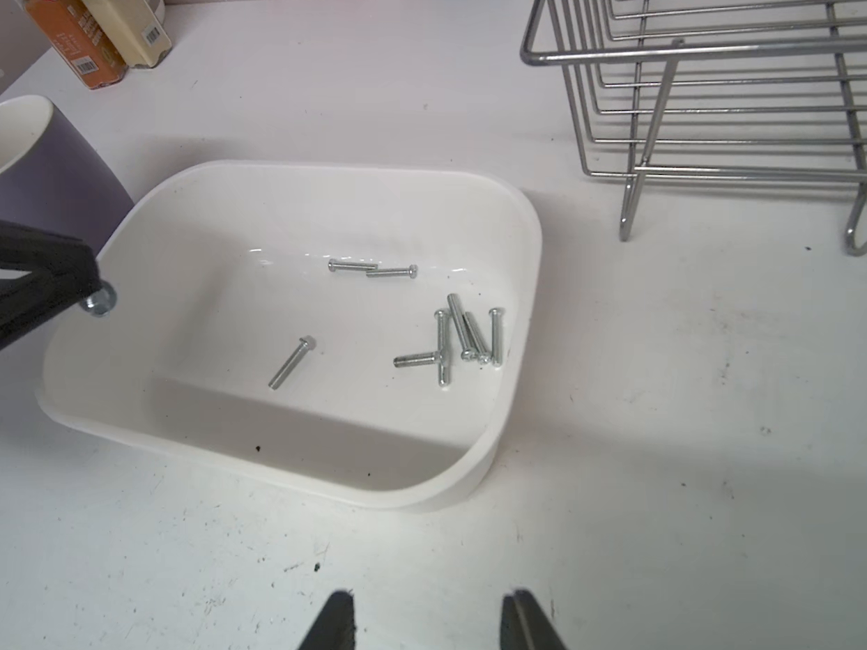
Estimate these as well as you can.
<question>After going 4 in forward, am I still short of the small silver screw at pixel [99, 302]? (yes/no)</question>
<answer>no</answer>
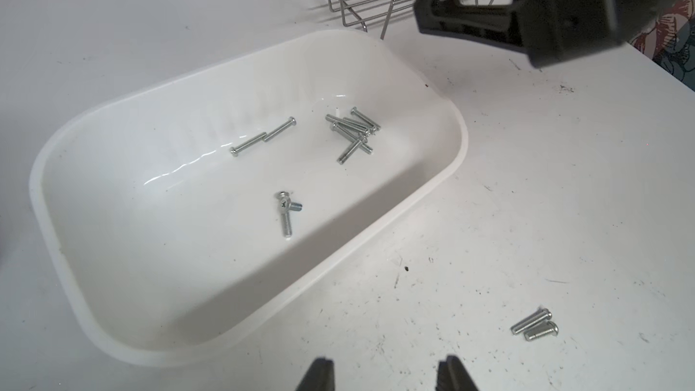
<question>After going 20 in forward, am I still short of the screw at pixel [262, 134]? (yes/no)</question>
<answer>no</answer>
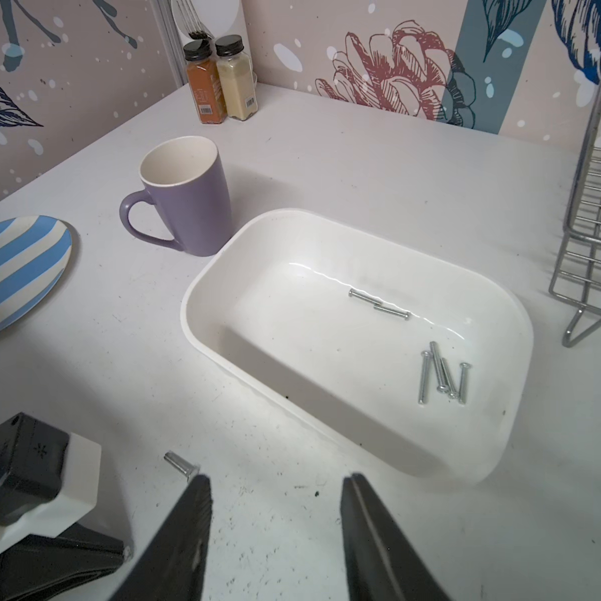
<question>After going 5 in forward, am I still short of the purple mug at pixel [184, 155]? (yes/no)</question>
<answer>yes</answer>
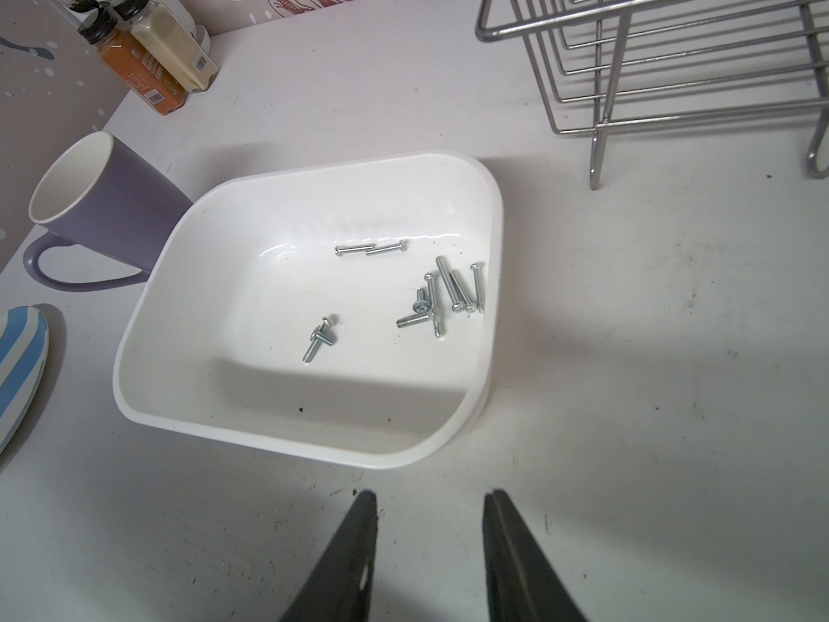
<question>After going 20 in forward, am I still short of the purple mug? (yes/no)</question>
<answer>no</answer>
